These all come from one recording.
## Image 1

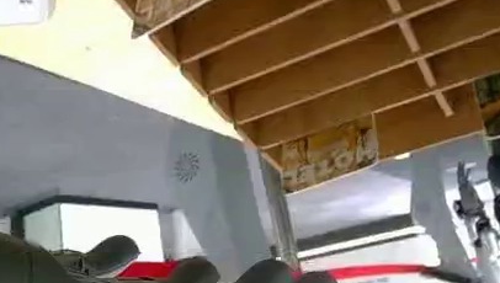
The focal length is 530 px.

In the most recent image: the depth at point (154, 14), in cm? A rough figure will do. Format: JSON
{"estimate_cm": 20}

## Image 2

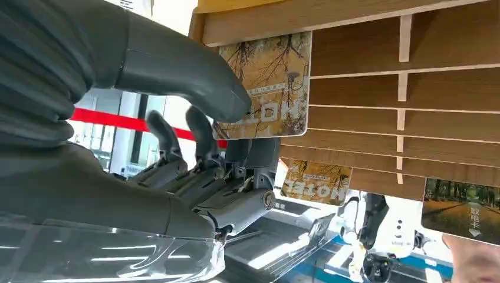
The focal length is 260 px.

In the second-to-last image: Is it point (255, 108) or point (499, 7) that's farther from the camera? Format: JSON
{"estimate": "point (255, 108)"}

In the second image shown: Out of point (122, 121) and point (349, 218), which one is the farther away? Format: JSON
{"estimate": "point (349, 218)"}

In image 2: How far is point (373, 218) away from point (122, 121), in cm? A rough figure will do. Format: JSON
{"estimate_cm": 177}

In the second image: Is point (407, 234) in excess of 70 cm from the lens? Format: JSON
{"estimate": true}

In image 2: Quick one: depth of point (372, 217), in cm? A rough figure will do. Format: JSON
{"estimate_cm": 186}

